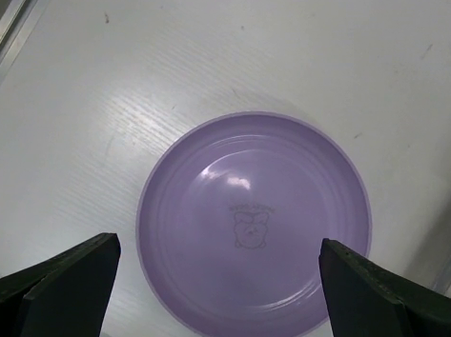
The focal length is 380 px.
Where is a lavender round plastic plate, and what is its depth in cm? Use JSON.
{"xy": [243, 199], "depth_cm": 33.1}
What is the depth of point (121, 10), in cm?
31.8
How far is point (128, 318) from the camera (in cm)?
33.4
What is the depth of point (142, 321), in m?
0.335
